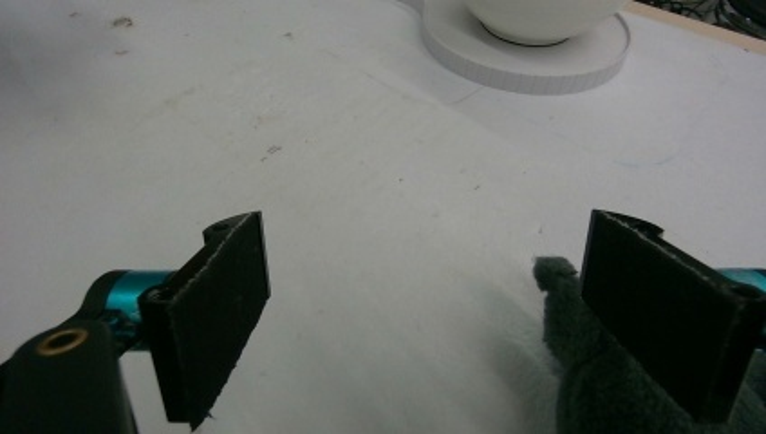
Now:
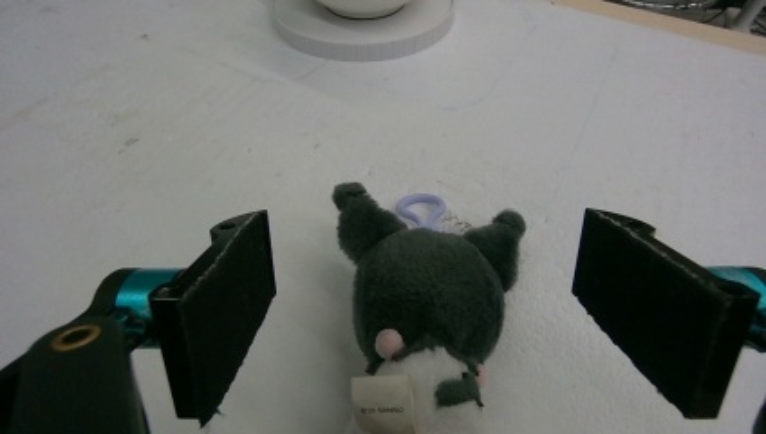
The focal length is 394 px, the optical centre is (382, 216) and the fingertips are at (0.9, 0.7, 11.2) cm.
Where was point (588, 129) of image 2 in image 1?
out of view
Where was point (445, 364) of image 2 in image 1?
out of view
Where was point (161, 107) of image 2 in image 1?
[305, 115]
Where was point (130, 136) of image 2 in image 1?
[274, 143]
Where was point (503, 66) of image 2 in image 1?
[691, 121]
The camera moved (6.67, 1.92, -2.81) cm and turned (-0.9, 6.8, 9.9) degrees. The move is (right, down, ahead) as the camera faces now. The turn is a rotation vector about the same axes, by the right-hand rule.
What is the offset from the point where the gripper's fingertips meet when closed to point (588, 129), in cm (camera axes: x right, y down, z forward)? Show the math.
Same point in image 1: out of view, so can't triangulate
Estimated depth ≈ 26.8 cm
Right of the camera = (x - centre x) · depth / focal length = (588 - 382) · 26.8 / 394 = 14.0 cm
Down from the camera = (y - centre y) · depth / focal length = (129 - 216) · 26.8 / 394 = -5.9 cm
From the fingertips = (right, down, depth) - fingertips = (14.0, -5.9, 26.8) - (0.9, 0.7, 11.2) = (13.1, -6.6, 15.6) cm
Would closing now pinch that exact spot? no
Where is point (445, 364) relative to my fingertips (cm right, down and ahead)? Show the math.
Same point in image 1: out of view, so can't triangulate
Estimated depth ≈ 12.5 cm
Right of the camera = (x - centre x) · depth / focal length = (445 - 382) · 12.5 / 394 = 2.0 cm
Down from the camera = (y - centre y) · depth / focal length = (364 - 216) · 12.5 / 394 = 4.7 cm
From the fingertips = (right, down, depth) - fingertips = (2.0, 4.7, 12.5) - (0.9, 0.7, 11.2) = (1.1, 4.0, 1.3) cm
Would closing now pinch that exact spot? no
